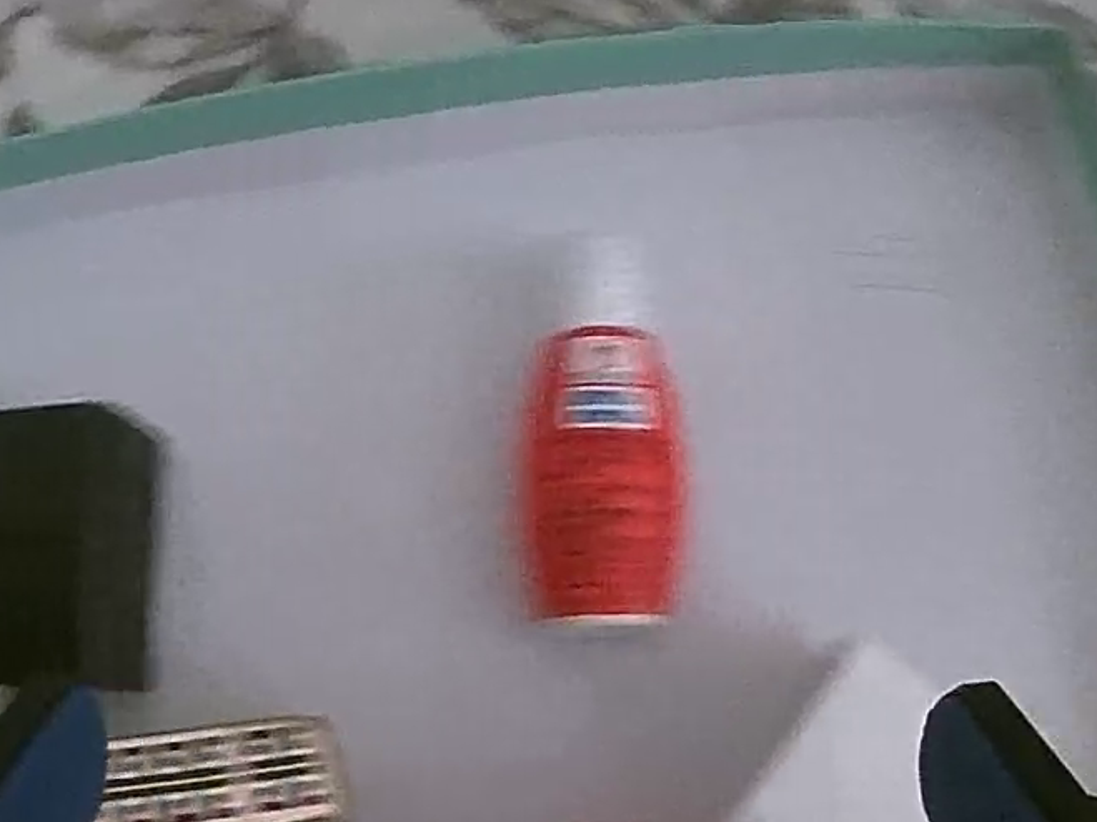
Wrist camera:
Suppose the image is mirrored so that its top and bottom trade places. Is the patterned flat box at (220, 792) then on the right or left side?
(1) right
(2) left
2
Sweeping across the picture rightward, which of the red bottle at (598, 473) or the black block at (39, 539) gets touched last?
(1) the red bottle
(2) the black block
1
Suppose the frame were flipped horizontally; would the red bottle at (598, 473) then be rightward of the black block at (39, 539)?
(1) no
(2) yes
1
